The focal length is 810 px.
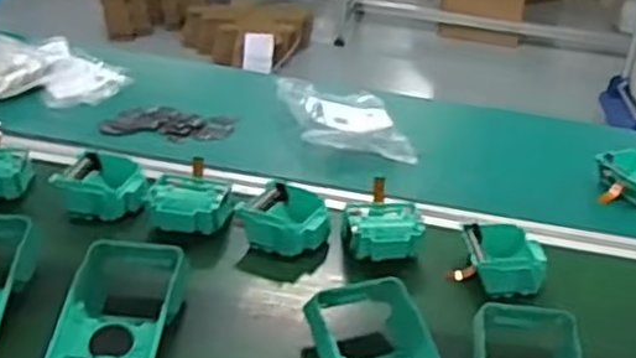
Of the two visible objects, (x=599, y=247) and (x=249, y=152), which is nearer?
(x=599, y=247)

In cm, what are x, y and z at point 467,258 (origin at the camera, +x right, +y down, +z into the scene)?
(14.8, 7.9, 79.2)

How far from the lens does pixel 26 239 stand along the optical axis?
742mm

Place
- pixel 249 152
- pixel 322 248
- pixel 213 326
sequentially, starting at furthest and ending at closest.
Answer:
pixel 249 152, pixel 322 248, pixel 213 326

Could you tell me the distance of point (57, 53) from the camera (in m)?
1.21

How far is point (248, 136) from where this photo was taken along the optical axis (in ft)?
3.45

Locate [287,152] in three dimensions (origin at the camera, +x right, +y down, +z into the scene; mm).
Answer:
(-38, -33, 1034)

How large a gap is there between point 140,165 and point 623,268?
52.8cm

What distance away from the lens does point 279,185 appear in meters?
0.88

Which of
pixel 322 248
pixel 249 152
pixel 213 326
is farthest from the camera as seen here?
pixel 249 152

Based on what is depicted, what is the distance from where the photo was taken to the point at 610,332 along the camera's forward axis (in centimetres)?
74.7

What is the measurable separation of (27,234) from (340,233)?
30.2 centimetres

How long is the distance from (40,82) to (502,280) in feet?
2.30

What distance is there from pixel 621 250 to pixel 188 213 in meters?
0.46

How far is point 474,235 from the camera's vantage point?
0.81 meters

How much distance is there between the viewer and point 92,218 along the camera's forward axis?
881mm

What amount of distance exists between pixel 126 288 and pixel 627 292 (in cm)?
48.5

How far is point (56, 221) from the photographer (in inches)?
34.20

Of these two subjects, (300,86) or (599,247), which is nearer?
(599,247)

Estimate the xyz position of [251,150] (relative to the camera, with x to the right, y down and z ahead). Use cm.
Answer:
(-8.2, -3.5, 103.3)

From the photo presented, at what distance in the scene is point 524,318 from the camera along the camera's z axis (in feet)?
2.26

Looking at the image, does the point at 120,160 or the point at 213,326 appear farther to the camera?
the point at 120,160

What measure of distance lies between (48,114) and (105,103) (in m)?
0.07
